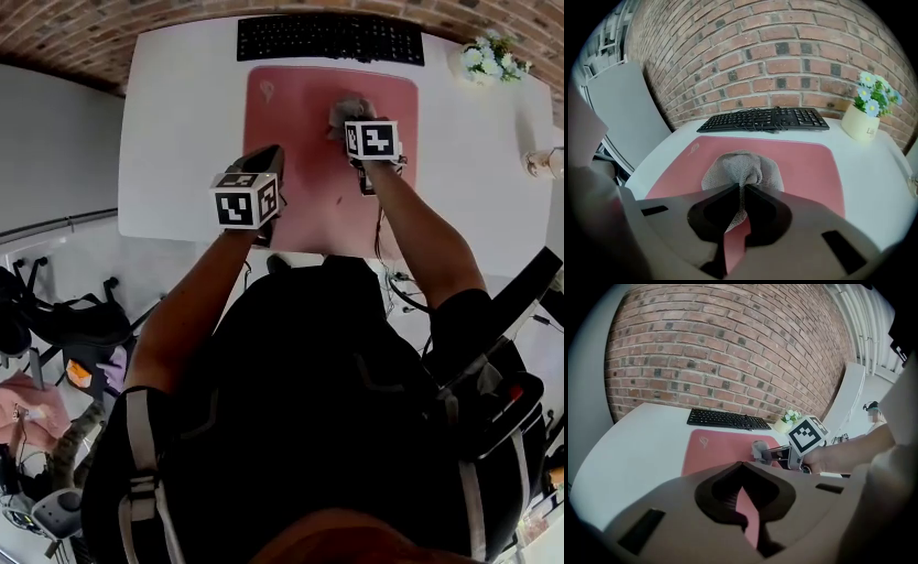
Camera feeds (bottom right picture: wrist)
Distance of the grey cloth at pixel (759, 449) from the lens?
27.2 cm

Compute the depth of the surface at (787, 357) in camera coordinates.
39.6 cm

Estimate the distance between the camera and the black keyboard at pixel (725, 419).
39.0 cm

